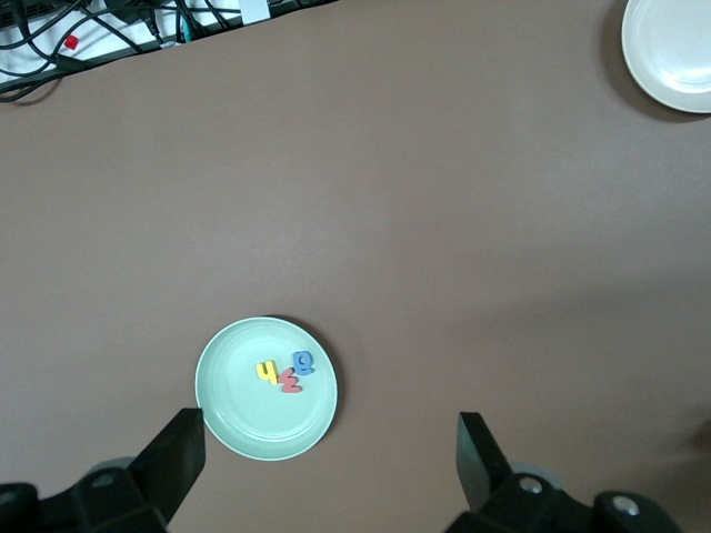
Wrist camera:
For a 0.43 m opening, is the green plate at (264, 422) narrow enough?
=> Yep
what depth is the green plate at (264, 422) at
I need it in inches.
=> 23.8 in
